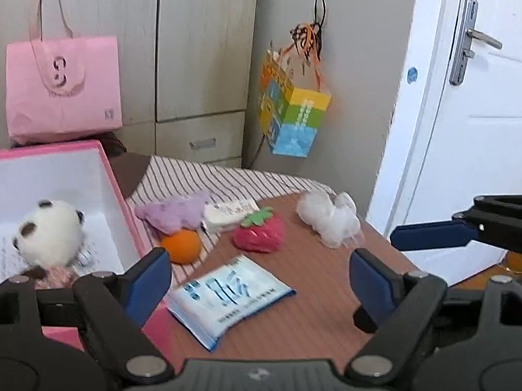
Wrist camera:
Determine whether the pink plush strawberry at (259, 232) is narrower than 3.1 centimetres.
[A] No
[B] Yes
-> A
Which is further off, the round white plush toy at (47, 238) or the pink plush strawberry at (259, 232)?
[A] the pink plush strawberry
[B] the round white plush toy
-> A
Need depth of the striped cloth at (168, 178) from the camera.
[A] 139 centimetres
[B] 63 centimetres
-> B
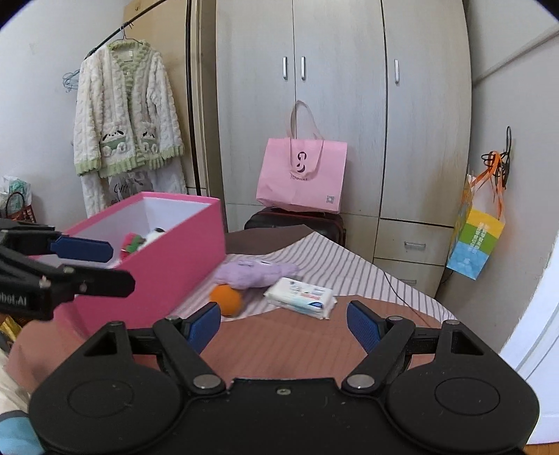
Which is further off, the purple plush toy at (245, 274) or the pink tote bag at (301, 174)?
[A] the purple plush toy
[B] the pink tote bag
-> B
